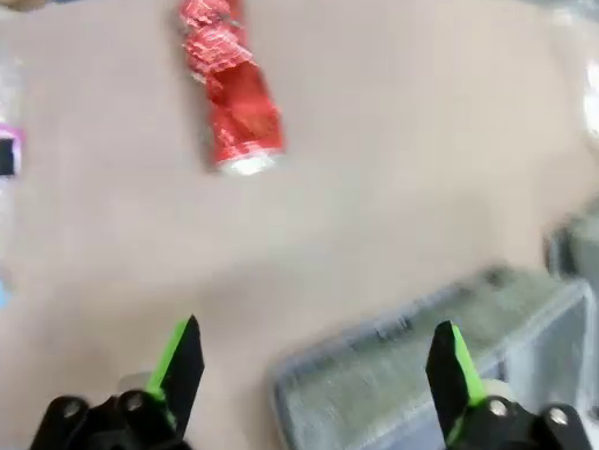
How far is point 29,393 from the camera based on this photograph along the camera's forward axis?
0.654 feet

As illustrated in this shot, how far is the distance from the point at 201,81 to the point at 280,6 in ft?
0.29

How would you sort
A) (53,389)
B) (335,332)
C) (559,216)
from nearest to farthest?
(53,389), (335,332), (559,216)

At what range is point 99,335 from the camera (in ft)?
0.73

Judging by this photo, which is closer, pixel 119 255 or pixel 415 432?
pixel 119 255

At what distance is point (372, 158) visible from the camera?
322mm

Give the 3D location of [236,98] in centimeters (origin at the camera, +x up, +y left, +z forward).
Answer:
(7.8, 3.8, 24.9)

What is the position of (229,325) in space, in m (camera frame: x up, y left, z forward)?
(-0.066, 0.045, 0.268)

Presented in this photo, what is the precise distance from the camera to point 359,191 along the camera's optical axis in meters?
0.32

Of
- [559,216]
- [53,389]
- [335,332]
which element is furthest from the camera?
[559,216]

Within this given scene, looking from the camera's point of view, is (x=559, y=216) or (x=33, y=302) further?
(x=559, y=216)

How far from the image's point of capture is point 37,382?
7.99 inches

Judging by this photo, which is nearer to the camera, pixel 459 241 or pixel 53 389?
pixel 53 389

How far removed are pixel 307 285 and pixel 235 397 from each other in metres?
0.09

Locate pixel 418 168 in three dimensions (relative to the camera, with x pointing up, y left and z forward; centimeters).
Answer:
(4.7, -10.1, 34.3)

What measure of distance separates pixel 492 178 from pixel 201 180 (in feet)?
0.94

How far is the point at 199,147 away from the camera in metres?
0.26

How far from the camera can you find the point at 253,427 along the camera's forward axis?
0.27 m

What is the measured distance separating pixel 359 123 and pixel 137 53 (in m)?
0.17

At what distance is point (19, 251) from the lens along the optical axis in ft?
0.66

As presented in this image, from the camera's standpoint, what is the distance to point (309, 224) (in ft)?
0.98

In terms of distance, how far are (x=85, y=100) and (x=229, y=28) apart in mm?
101

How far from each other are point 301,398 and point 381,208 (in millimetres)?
156
